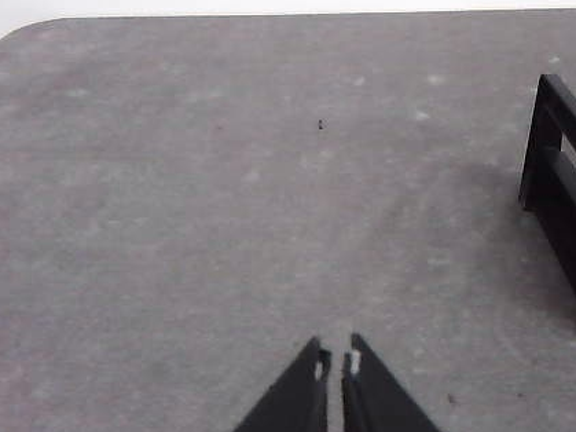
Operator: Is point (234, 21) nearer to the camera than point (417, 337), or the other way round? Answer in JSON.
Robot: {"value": "point (417, 337)"}
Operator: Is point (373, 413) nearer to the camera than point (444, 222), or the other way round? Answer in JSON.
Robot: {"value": "point (373, 413)"}
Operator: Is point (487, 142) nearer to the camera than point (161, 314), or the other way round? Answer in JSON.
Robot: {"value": "point (161, 314)"}
